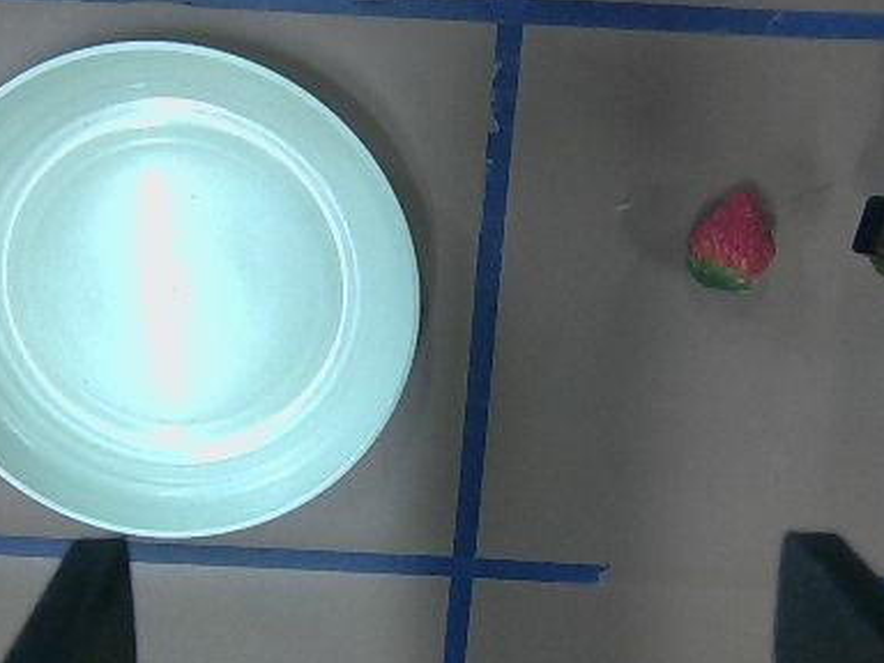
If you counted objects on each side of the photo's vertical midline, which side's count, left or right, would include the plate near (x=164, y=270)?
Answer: left
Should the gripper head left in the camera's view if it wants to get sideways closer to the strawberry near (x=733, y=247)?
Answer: no
